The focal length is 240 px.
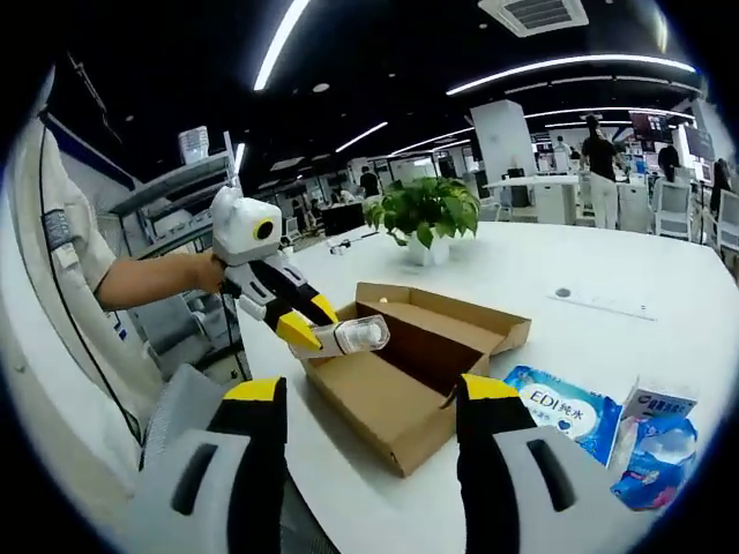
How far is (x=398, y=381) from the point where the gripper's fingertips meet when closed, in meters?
0.263

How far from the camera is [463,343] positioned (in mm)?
276

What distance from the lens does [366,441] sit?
0.260 meters

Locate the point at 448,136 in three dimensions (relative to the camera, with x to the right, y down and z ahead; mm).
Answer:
(1957, -3426, 5242)

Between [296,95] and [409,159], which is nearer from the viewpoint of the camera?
[296,95]

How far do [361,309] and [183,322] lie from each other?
1.786 meters

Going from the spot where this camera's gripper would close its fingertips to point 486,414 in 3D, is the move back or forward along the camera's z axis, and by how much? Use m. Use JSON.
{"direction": "back", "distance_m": 0.058}

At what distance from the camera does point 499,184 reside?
3.027m

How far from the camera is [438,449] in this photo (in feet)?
0.740

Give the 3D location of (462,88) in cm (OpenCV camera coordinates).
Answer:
(159.4, -321.3, 312.1)

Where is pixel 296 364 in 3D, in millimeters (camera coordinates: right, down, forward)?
(-158, 195, 475)

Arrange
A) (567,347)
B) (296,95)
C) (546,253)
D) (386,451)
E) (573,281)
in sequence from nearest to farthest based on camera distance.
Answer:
(386,451) < (567,347) < (573,281) < (546,253) < (296,95)

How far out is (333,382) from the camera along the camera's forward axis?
394 mm

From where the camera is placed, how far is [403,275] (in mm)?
780

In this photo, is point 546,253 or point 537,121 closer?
point 546,253

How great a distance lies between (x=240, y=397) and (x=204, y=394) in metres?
0.301

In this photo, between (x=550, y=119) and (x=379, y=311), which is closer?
(x=379, y=311)

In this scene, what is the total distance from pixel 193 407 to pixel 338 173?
6.208m

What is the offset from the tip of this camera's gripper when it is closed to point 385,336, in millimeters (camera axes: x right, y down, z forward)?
(2, 3, 90)

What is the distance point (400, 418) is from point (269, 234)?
0.952ft

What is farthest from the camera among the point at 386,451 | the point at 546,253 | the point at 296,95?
the point at 296,95

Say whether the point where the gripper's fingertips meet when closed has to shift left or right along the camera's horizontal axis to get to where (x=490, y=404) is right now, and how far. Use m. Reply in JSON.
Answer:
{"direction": "right", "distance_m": 0.034}

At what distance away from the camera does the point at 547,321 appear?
36.4 centimetres

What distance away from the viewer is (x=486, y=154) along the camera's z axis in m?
4.670

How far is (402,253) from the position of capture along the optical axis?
1000 mm

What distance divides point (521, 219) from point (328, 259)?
11.611ft
